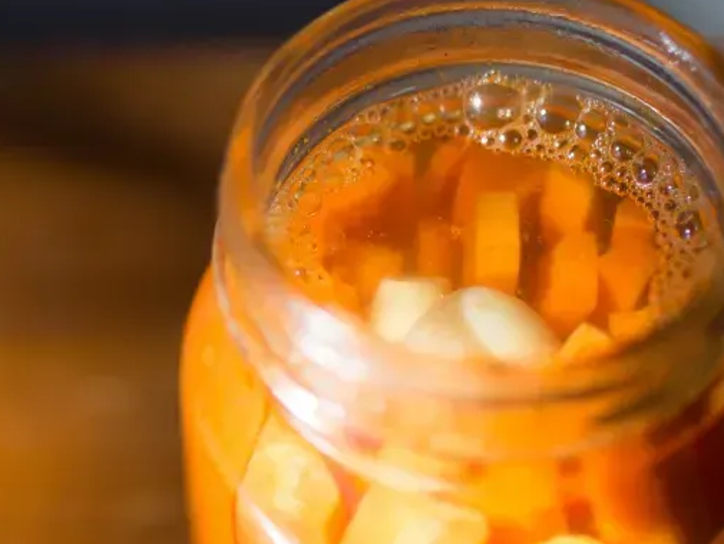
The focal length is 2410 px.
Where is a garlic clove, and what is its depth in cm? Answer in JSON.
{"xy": [506, 327], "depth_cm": 32.5}
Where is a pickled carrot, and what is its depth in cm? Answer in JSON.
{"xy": [218, 470], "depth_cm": 34.2}
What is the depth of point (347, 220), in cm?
35.4
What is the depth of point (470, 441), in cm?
31.1
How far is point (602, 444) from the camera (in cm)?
31.3
